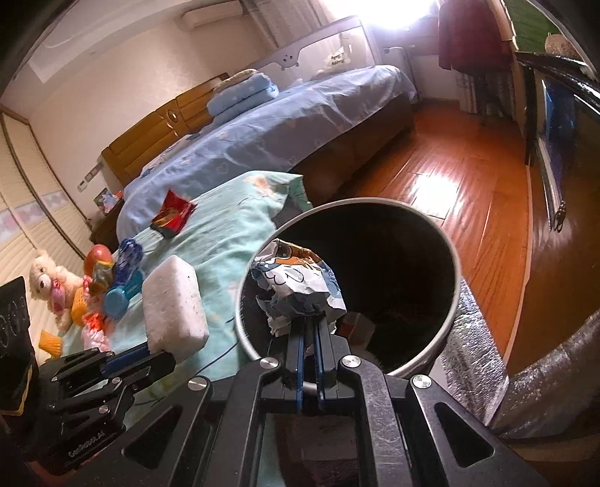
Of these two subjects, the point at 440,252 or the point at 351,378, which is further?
the point at 440,252

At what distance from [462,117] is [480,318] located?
1838mm

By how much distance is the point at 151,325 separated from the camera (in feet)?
0.448

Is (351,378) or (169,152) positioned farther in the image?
(169,152)

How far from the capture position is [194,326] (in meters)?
0.135

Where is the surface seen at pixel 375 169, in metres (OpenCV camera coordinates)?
(0.397, -0.398, 1.153)

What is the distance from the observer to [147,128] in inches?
73.46

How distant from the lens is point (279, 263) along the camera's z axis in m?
0.112

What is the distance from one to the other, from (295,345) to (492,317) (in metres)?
0.652

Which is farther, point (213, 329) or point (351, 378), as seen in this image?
point (213, 329)

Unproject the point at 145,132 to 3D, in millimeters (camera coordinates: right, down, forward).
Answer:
(-1647, -1216, 1860)

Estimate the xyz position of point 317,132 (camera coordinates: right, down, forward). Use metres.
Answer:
(0.065, -0.428, 0.825)

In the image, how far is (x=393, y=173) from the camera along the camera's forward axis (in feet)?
3.530

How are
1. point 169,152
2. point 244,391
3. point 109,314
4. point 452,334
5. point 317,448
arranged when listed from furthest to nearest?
point 169,152
point 452,334
point 109,314
point 317,448
point 244,391

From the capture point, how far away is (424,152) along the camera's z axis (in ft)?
3.681

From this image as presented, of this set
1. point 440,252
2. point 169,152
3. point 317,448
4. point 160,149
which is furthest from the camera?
point 160,149

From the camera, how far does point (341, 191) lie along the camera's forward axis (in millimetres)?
1114

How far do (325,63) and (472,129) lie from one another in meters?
1.257

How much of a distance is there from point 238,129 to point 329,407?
794 millimetres

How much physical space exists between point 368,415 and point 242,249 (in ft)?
0.715

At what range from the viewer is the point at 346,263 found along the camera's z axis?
0.285m

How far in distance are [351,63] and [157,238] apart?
5.813ft

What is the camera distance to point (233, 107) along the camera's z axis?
1498 mm
